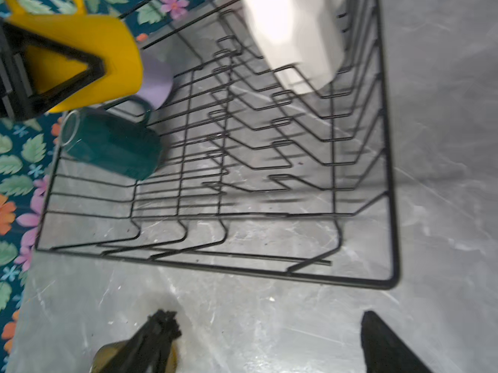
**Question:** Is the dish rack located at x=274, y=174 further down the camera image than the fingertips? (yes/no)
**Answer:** no

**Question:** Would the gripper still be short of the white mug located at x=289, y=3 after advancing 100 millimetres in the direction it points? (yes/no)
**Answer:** yes

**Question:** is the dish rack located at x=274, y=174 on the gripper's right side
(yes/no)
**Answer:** yes

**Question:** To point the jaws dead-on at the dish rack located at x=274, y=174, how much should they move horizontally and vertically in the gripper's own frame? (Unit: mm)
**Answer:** 19 millimetres to the right, then 52 millimetres down

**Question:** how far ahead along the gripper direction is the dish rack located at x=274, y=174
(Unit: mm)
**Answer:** ~229 millimetres

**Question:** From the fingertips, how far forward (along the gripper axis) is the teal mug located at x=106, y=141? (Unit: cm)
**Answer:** ~27 centimetres

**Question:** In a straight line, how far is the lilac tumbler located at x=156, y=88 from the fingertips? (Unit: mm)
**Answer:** ~407 millimetres

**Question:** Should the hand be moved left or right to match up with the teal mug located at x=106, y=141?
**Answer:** left

